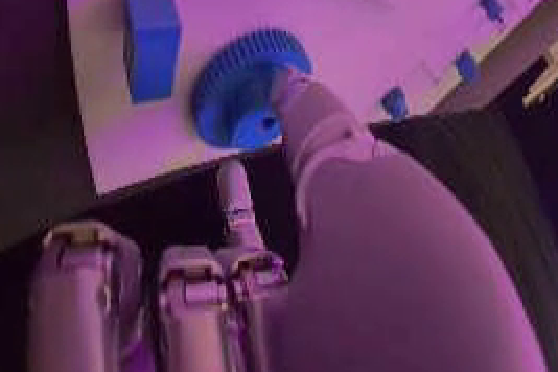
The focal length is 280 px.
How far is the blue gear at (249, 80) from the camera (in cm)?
11.2
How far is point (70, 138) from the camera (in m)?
0.091
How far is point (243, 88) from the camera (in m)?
0.112
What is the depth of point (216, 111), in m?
0.114
